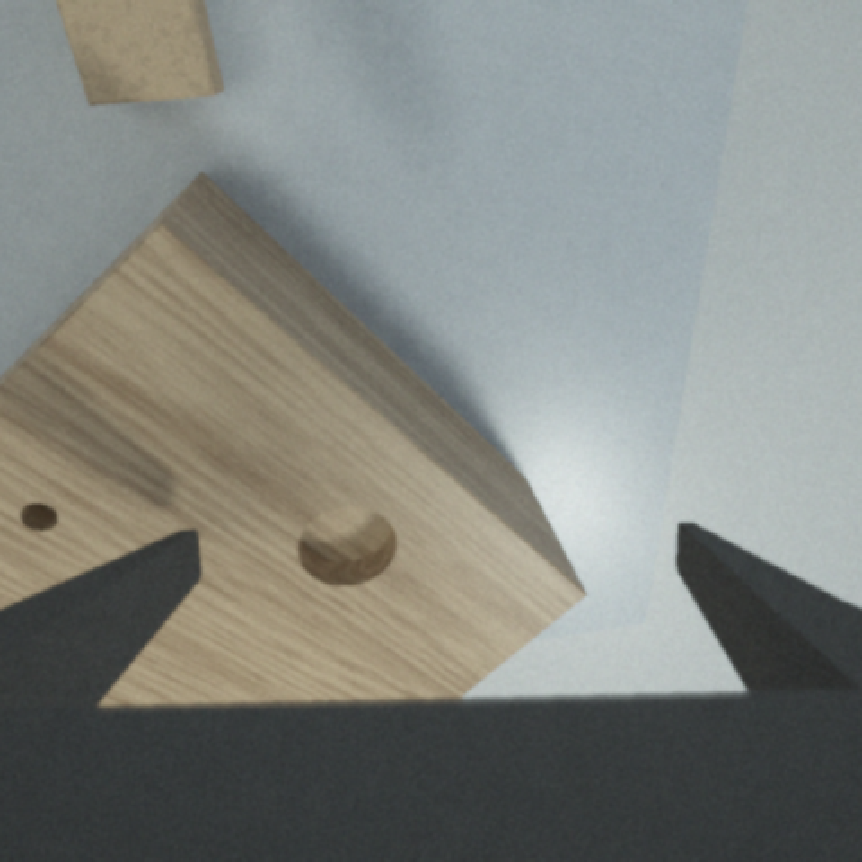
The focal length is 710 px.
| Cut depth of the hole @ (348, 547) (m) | 0.01 |
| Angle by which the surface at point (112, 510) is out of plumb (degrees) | 90 |
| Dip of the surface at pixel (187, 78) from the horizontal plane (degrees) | 0 |
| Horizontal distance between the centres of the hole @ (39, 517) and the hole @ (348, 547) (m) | 0.07 |
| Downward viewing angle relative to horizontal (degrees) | 61 |
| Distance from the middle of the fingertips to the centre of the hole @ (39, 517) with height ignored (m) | 0.09 |
